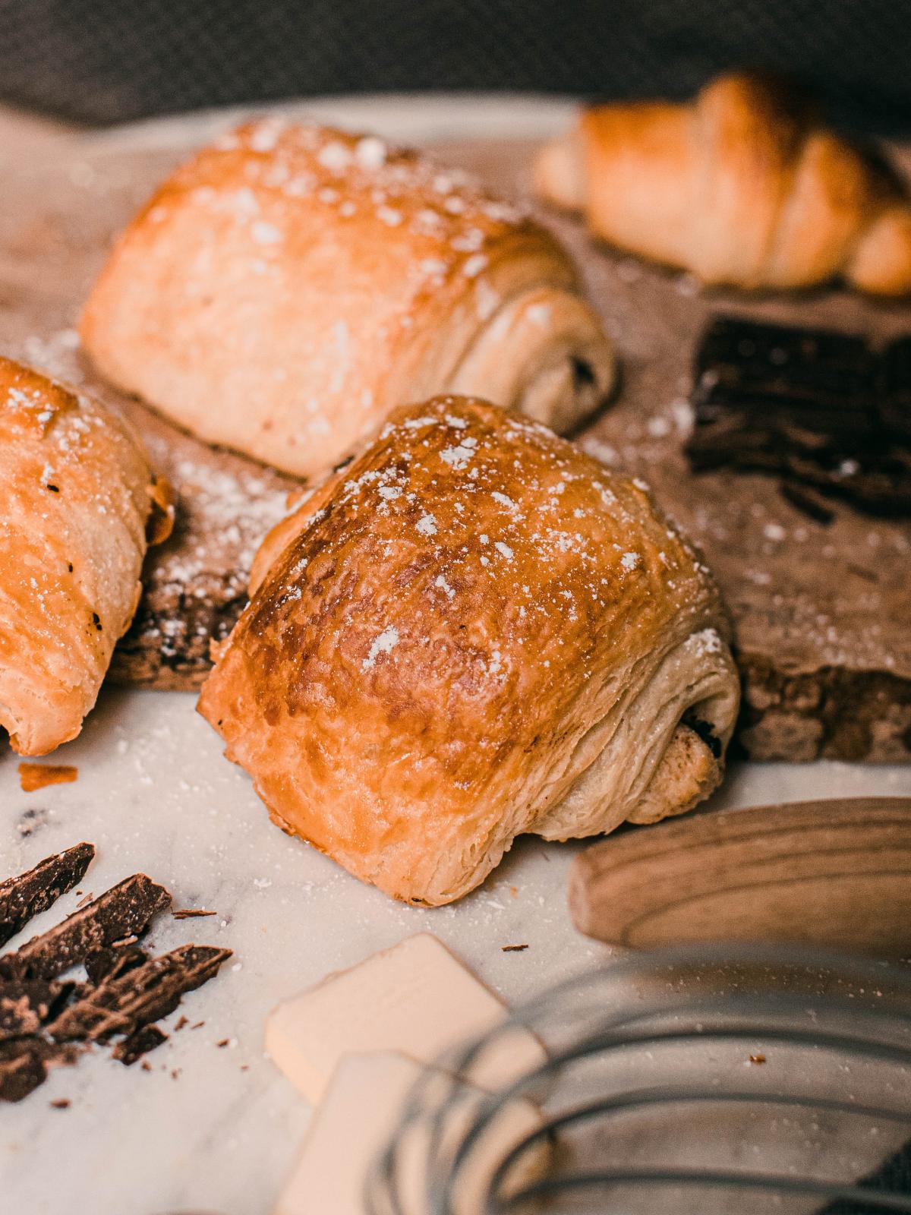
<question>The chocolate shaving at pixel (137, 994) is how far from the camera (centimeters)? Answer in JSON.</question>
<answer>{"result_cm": 29}</answer>
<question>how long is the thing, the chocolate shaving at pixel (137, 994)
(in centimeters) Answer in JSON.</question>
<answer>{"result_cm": 3}</answer>
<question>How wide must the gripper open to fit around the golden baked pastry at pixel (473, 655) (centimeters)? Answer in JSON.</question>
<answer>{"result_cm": 8}</answer>
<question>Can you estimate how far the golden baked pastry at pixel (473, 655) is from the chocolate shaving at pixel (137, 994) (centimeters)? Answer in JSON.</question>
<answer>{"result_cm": 8}</answer>
